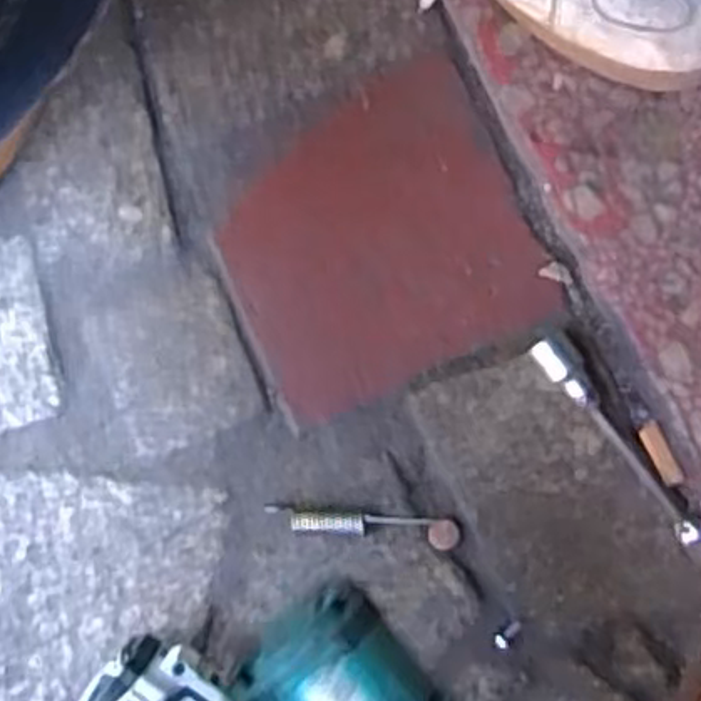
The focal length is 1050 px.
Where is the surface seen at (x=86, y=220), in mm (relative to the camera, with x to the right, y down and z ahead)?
(-140, -69, 563)

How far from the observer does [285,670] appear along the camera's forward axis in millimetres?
325

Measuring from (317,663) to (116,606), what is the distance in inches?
9.31

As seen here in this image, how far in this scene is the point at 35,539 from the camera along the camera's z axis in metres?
0.539

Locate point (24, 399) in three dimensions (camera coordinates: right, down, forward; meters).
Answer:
(-0.170, 0.026, 0.551)

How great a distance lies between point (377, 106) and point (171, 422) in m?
0.201

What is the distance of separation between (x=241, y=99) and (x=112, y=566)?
25.5 cm

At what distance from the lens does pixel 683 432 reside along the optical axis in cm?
53.2

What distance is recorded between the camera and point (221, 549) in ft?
1.753

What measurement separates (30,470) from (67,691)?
112mm

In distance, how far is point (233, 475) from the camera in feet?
1.770

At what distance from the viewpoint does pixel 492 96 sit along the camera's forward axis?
565 mm

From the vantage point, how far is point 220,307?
0.553 meters

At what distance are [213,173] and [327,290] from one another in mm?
89

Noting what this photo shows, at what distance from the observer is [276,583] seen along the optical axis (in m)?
0.531

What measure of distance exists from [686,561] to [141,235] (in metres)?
0.327

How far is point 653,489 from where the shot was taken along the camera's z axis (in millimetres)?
528

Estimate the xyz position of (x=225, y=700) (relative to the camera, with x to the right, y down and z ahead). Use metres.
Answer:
(-0.056, 0.156, 0.468)
